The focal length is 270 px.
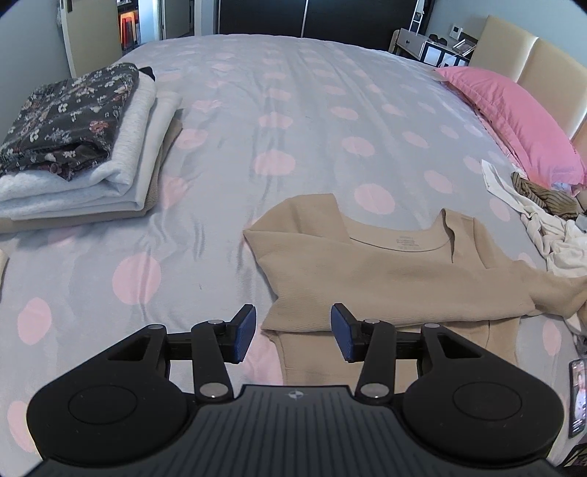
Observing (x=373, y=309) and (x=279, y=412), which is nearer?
(x=279, y=412)

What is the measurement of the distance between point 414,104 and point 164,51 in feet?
3.366

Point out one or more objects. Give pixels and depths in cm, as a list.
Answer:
- polka-dot bed (294, 121): 53.5 cm

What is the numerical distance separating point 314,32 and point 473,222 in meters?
2.198

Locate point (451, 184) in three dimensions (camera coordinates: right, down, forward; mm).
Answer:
(324, -124, 494)

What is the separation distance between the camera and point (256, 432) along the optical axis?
0.152 feet

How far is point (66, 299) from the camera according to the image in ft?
0.836

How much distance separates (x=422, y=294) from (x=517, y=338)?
0.655 ft

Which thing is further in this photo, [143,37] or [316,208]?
[143,37]

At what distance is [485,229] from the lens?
0.393 m

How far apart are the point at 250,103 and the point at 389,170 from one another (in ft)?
1.142

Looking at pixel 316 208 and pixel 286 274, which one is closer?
pixel 286 274

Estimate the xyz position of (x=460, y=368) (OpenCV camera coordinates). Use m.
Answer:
(0.046, 0.035, 0.061)

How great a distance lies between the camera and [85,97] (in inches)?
10.48

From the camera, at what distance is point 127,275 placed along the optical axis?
28.9 cm

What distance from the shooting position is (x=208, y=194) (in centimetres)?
38.1

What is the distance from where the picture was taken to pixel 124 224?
32.7 centimetres

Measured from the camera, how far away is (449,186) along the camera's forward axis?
1.605 ft
